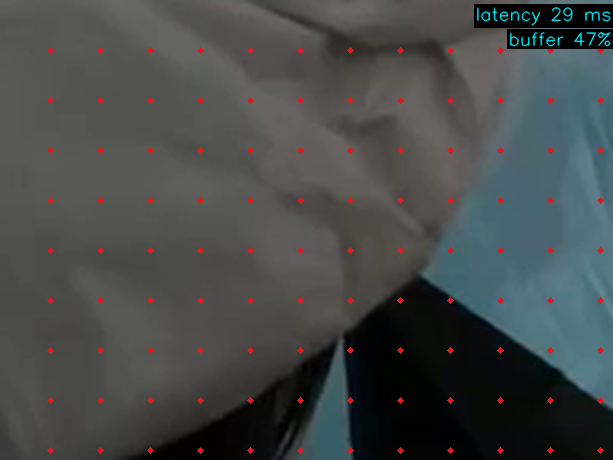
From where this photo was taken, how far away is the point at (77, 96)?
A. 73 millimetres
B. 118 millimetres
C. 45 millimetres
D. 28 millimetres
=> A.
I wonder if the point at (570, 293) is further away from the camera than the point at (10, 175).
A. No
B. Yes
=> B.
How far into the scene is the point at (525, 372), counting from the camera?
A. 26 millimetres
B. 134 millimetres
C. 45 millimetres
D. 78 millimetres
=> D.
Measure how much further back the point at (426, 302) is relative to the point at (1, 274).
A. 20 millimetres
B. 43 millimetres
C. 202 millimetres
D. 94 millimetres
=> A.
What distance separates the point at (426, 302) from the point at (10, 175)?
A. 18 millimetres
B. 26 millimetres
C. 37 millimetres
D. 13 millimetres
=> C.
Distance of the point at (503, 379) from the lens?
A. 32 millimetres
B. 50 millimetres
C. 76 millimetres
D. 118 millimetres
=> C.
